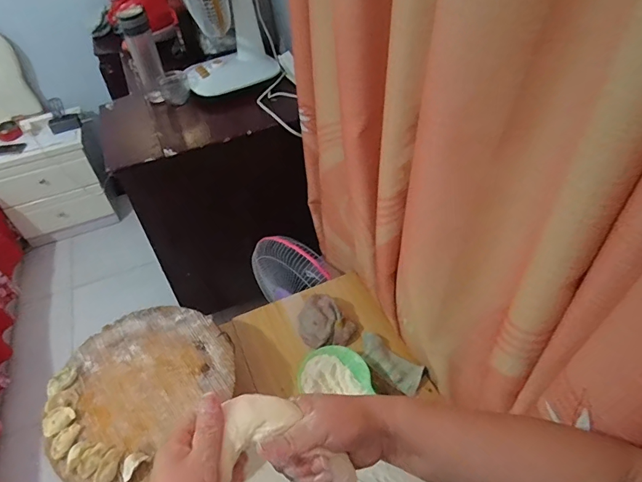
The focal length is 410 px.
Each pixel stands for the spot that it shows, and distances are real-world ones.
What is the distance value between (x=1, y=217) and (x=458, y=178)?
202.3cm

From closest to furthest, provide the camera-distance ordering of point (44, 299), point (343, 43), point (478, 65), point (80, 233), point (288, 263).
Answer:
point (478, 65) → point (343, 43) → point (288, 263) → point (44, 299) → point (80, 233)

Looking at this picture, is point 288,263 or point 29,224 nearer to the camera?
point 288,263

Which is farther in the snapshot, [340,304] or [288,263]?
[288,263]

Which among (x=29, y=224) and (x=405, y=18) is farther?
(x=29, y=224)

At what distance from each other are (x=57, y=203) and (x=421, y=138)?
1.94m

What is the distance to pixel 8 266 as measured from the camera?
5.564ft

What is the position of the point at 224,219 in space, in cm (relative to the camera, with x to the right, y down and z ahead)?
(-35.3, -8.0, 147.7)

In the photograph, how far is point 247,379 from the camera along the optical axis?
92.9cm

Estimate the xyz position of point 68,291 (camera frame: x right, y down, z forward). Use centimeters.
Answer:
(-114.1, 23.0, 177.6)

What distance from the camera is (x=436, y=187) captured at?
578 millimetres

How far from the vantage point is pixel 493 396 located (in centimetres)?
65.2

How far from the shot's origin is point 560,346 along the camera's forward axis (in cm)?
46.3

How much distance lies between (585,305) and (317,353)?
0.57m

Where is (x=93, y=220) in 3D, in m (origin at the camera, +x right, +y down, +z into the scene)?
(-1.165, -0.105, 2.019)

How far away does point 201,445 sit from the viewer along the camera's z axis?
0.31 m

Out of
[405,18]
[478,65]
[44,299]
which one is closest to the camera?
[478,65]

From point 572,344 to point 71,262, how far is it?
204.8cm

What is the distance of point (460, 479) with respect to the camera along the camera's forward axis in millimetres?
355

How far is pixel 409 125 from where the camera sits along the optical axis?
1.919 ft

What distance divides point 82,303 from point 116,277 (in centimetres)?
18.4

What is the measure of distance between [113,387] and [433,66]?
780mm

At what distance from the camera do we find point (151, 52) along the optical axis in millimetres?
1175
